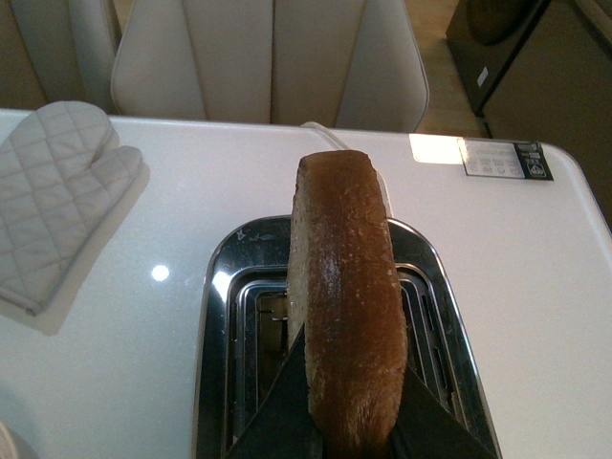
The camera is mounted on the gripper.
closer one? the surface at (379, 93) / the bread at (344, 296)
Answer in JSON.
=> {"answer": "bread at (344, 296)"}
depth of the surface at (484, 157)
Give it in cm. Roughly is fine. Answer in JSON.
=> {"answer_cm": 56}
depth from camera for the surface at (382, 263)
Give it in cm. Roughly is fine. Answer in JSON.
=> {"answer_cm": 7}
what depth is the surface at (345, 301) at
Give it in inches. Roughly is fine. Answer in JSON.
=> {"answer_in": 3}
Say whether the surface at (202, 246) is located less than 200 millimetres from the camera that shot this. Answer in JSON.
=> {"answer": false}
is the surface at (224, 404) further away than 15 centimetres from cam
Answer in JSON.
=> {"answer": true}
